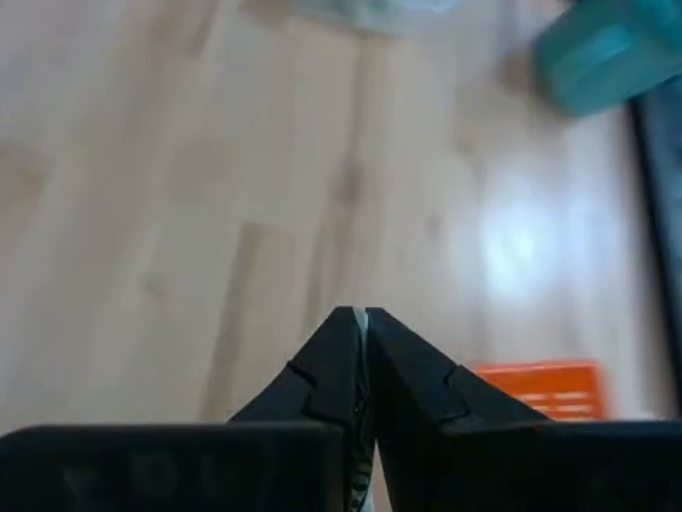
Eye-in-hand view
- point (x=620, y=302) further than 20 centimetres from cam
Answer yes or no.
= Yes
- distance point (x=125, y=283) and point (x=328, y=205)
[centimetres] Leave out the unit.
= 12
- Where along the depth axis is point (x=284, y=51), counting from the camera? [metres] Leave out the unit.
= 0.28
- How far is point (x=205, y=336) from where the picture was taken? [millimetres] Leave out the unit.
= 208
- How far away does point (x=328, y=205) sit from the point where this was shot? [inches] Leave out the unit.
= 10
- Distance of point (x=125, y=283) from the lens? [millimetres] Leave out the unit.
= 195
